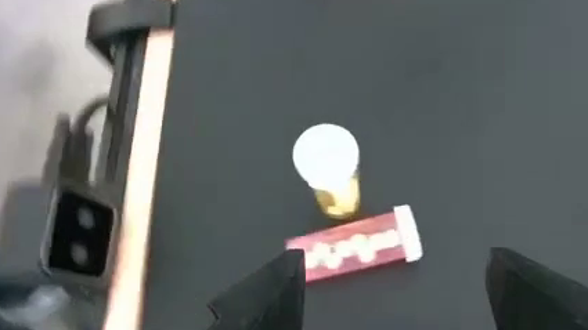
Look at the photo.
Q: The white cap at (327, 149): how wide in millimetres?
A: 27 millimeters
